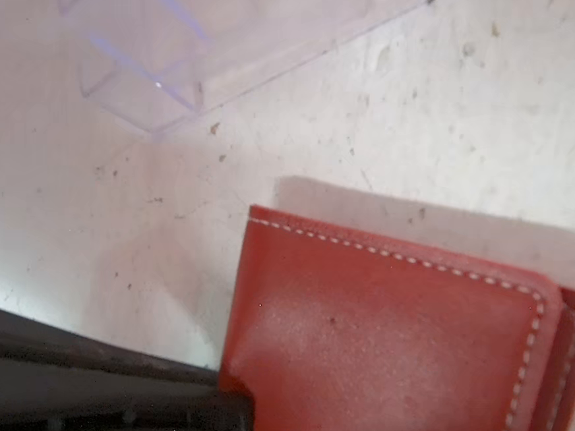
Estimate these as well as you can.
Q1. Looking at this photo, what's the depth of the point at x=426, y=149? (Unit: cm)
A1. roughly 10.6 cm

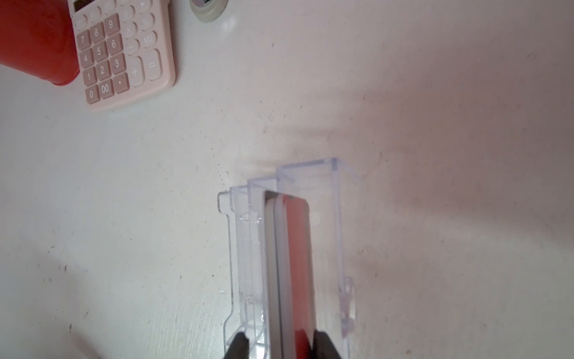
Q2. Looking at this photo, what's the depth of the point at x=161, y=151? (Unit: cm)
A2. roughly 24.6 cm

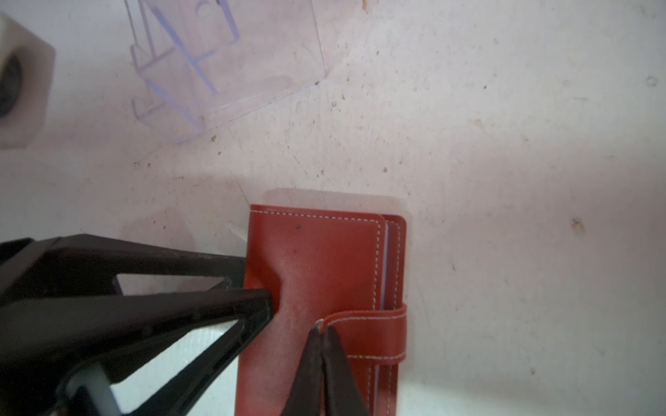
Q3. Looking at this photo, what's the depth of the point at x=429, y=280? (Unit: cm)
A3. roughly 11.9 cm

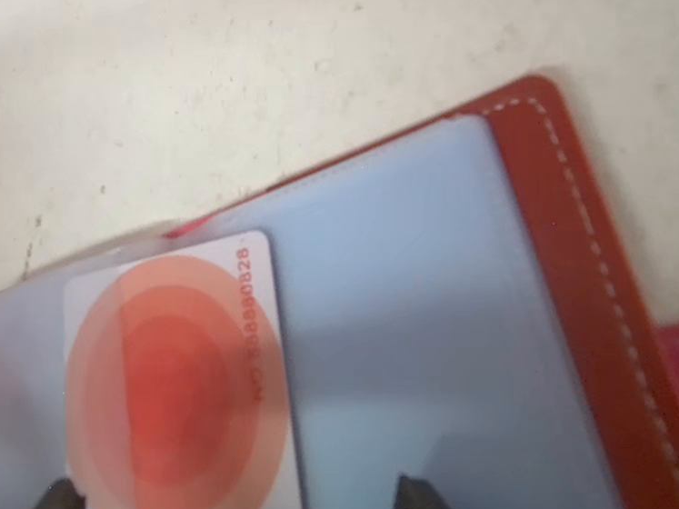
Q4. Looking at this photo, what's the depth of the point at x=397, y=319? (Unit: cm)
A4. roughly 11.1 cm

